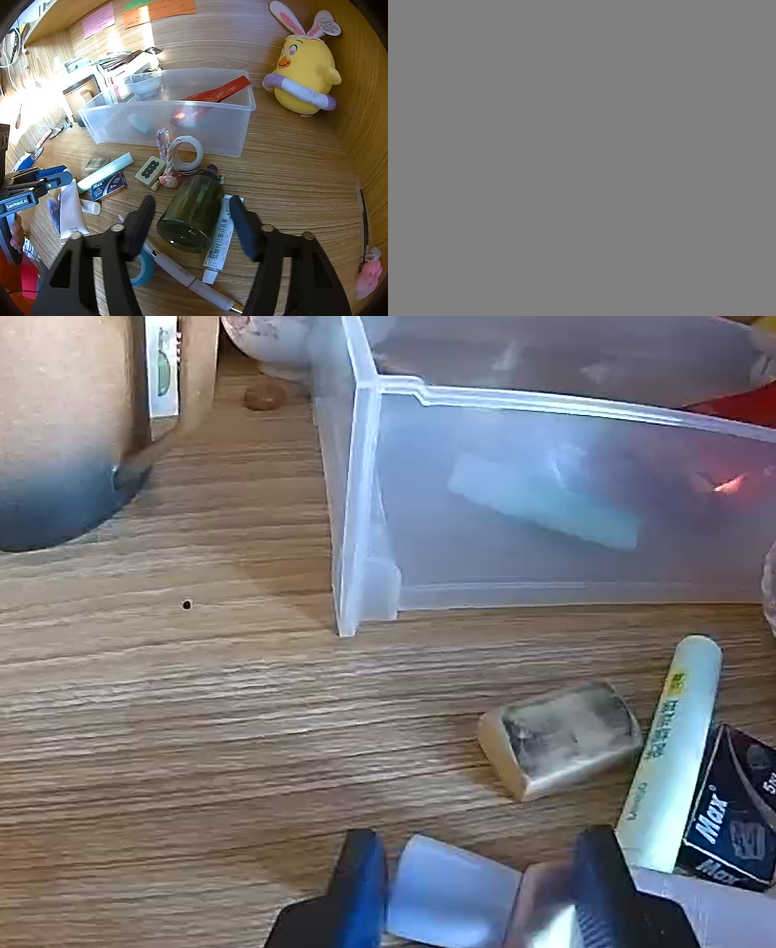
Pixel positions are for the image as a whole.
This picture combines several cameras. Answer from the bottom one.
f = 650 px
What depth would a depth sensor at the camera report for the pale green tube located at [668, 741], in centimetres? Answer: 15.1
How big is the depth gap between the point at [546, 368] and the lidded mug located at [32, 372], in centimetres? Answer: 13.6
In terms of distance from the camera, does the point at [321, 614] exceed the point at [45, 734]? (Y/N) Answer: Y
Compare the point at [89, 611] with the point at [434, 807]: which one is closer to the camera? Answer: point at [434, 807]
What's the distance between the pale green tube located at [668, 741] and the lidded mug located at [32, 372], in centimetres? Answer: 20.8
